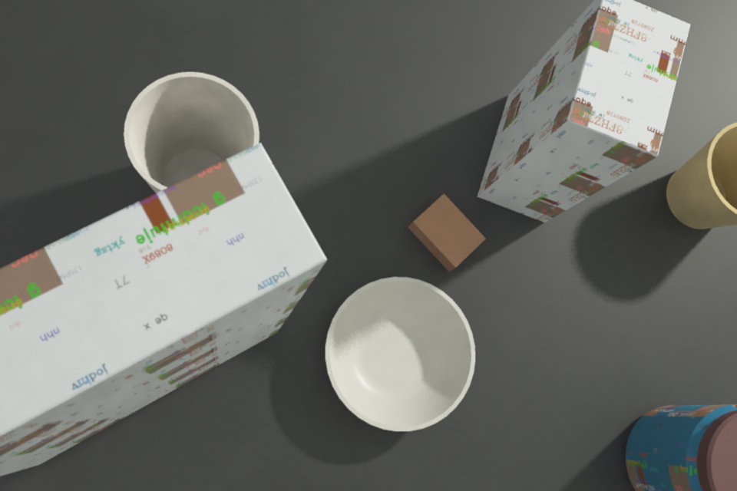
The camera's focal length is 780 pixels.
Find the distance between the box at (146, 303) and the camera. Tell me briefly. Estimated at 286 mm.
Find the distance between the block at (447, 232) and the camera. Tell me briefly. Estimated at 603 mm.
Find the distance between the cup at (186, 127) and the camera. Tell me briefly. Estimated at 559 mm.
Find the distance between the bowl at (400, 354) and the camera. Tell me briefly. Estimated at 591 mm.
